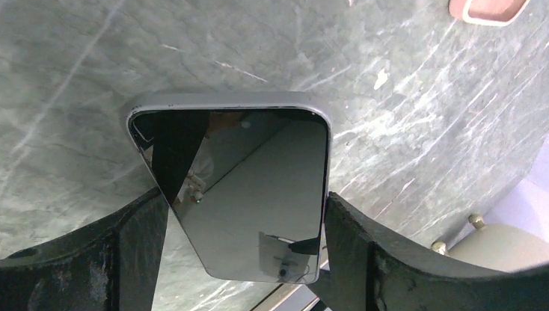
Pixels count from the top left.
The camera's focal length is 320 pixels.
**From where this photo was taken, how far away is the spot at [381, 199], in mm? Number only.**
322

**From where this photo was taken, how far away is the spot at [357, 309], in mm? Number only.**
99

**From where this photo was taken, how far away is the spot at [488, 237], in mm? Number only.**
646

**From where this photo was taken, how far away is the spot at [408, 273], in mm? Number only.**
66

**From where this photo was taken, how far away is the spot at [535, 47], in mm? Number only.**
314

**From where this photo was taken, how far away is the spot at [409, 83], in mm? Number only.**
221

